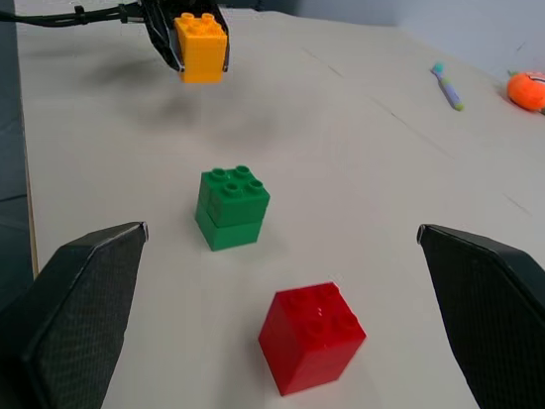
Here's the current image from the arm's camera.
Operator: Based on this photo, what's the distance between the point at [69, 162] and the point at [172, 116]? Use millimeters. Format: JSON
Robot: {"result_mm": 107}
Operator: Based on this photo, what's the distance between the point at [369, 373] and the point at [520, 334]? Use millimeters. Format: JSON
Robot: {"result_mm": 139}
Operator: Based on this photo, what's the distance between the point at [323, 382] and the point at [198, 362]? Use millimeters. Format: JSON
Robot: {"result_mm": 58}
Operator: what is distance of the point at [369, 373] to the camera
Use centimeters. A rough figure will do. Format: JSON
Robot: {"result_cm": 19}
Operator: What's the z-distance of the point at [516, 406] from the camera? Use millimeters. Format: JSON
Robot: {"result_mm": 65}
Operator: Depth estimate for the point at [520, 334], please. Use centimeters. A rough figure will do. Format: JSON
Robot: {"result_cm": 6}
